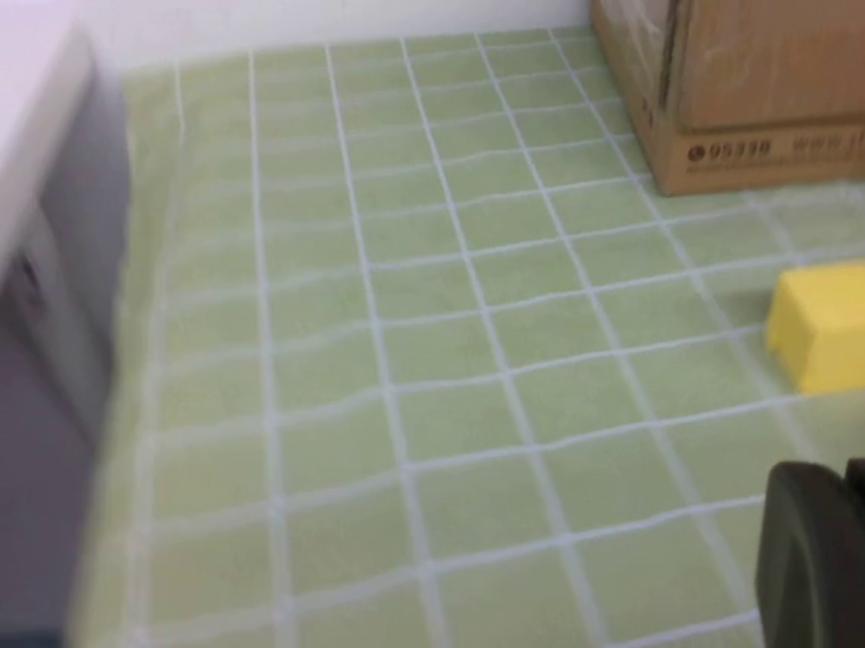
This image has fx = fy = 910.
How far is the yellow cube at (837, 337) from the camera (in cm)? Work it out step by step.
Physical span ≈ 5.1 cm
Endpoints: (828, 265), (845, 390)
Apparent span = √((845 - 828)² + (390 - 265)²) = 126 px
Distance from the camera = focal length · physical span / apparent span = 910 · 5.1 / 126 = 36.8 cm
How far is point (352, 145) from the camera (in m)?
0.534
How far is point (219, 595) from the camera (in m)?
0.314
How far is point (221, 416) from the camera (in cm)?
37.6
